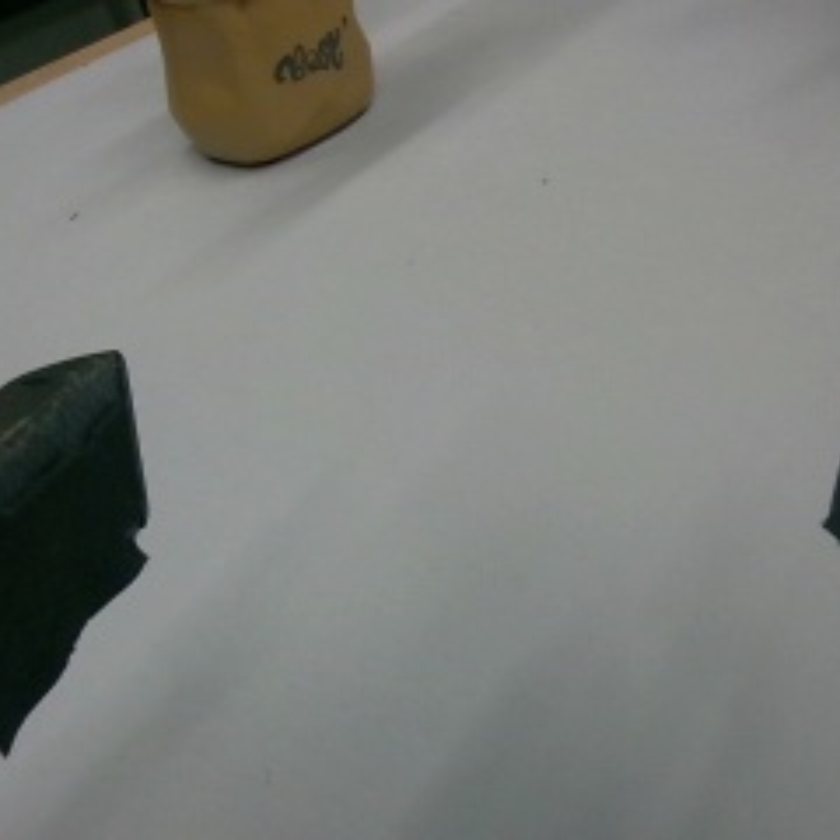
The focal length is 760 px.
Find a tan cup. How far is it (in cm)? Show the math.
Pixel: (267, 57)
Edges: (169, 82), (372, 82)
Apparent span = 372 - 169 = 203 px
True span ~ 7.9 cm
Depth = focal length * true span / apparent span = 760 * 7.9 / 203 = 29.6 cm
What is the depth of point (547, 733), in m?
0.13
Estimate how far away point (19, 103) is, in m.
0.39
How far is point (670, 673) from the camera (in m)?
0.14
